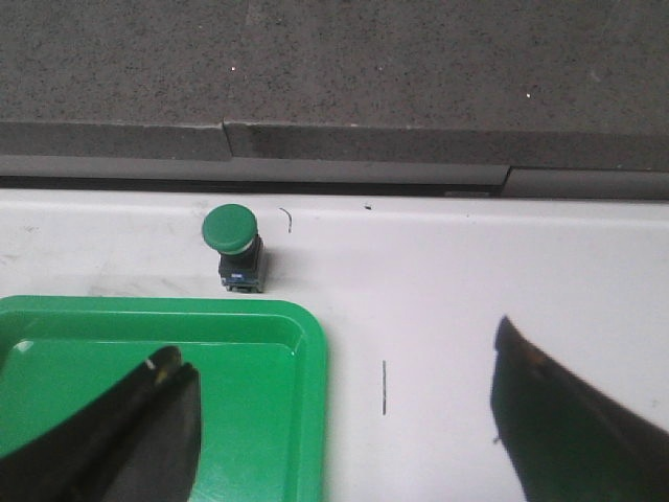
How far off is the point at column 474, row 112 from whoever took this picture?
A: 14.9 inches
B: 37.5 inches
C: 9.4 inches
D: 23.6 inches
A
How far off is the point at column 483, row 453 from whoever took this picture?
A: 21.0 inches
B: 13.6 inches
B
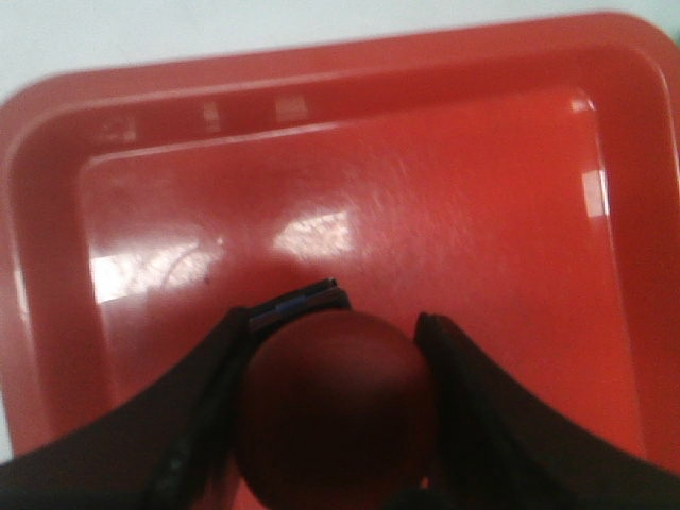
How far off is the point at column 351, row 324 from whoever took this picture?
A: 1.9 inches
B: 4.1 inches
B
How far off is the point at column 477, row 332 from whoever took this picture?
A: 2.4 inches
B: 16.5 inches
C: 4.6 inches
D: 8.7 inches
D
